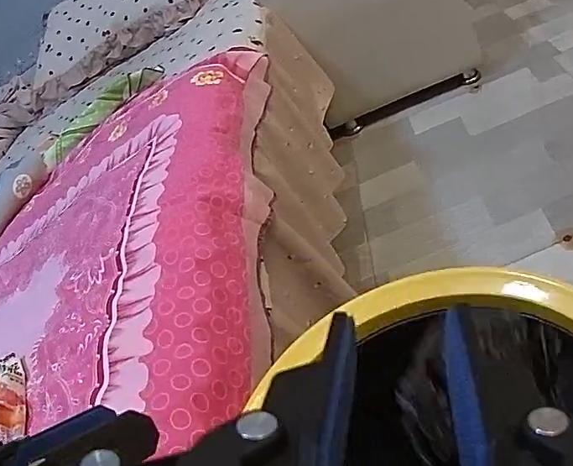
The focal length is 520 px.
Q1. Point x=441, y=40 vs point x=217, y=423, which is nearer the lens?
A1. point x=217, y=423

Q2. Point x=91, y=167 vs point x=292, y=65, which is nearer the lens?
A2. point x=91, y=167

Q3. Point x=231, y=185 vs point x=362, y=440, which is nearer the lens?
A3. point x=362, y=440

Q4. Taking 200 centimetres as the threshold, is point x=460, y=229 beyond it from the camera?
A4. No

